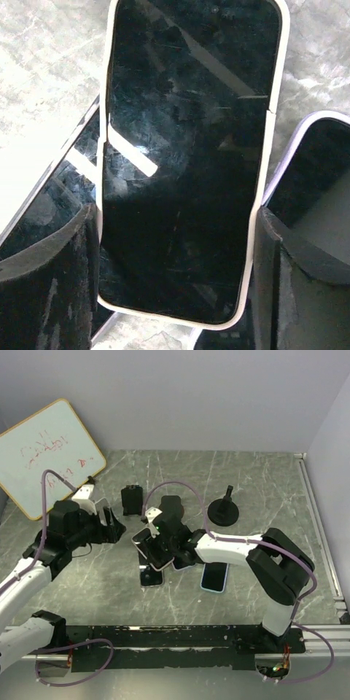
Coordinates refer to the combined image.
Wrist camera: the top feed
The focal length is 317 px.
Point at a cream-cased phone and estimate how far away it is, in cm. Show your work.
Pixel: (190, 146)
Edge pixels: (107, 148), (260, 164)
Apparent size = √((260 − 107)² + (164 − 148)²) = 154 px
Actual size ≈ 6.7 cm
Depth = focal length × actual size / apparent size = 317 × 6.7 / 154 = 13.8 cm
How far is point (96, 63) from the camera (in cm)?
15.8
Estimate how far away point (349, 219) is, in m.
0.15
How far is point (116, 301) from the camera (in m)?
0.15
